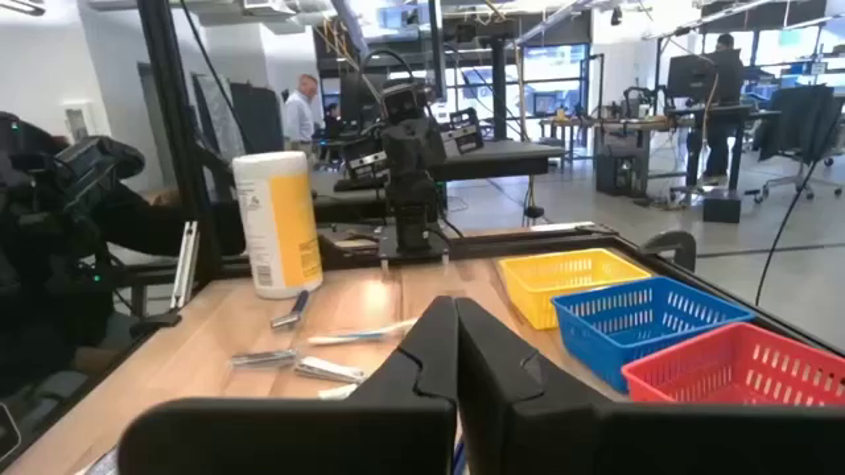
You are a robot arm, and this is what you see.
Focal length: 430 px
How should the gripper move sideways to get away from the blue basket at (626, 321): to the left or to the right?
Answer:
Left.
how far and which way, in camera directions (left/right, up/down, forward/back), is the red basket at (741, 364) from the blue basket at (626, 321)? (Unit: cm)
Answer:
Right by 4.8 cm / down by 1.8 cm / back by 11.4 cm.
